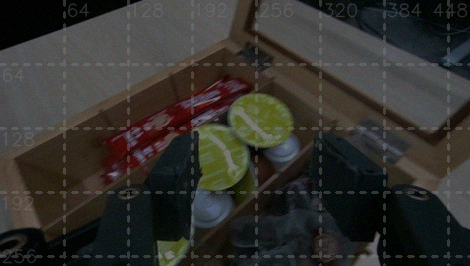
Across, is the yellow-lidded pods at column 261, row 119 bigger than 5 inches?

Nope.

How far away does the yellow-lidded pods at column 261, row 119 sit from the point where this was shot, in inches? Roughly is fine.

Roughly 8 inches.

